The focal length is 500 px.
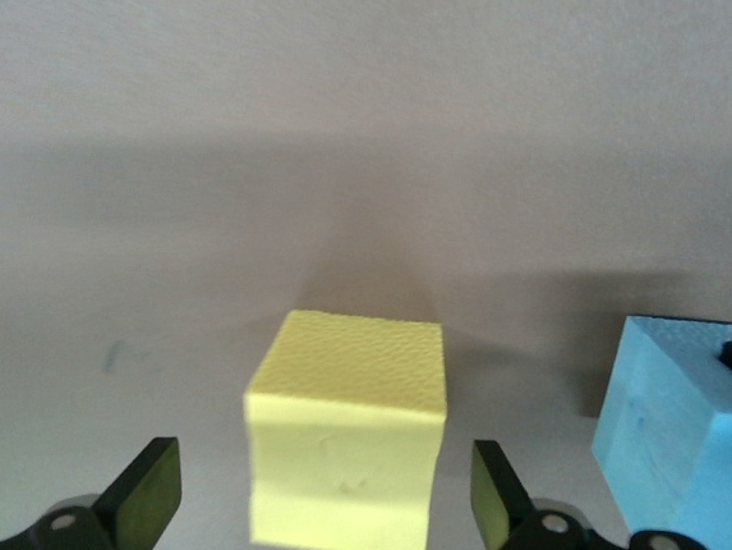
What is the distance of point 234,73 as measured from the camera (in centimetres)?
17.1

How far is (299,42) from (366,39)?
22mm

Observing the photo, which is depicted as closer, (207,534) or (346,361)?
(346,361)

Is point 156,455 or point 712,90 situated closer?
point 156,455

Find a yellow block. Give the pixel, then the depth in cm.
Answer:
(346, 434), 14.7 cm

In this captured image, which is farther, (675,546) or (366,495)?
(366,495)

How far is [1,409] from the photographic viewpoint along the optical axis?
24.0 cm

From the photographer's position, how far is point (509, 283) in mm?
187

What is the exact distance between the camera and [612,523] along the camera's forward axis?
222 millimetres

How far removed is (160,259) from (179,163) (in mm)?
41

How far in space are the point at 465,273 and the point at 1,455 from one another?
254 mm

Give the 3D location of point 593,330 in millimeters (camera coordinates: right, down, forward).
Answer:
(87, 21, 190)

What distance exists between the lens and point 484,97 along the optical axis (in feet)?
0.542

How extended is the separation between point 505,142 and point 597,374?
9.9 centimetres

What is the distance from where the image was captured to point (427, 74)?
0.540 ft

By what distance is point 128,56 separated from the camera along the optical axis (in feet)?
0.566

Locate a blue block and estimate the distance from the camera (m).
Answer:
(685, 441), 0.135 m

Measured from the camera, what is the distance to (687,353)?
0.154 meters

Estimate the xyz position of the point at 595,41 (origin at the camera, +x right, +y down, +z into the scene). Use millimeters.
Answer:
(72, -73, 156)
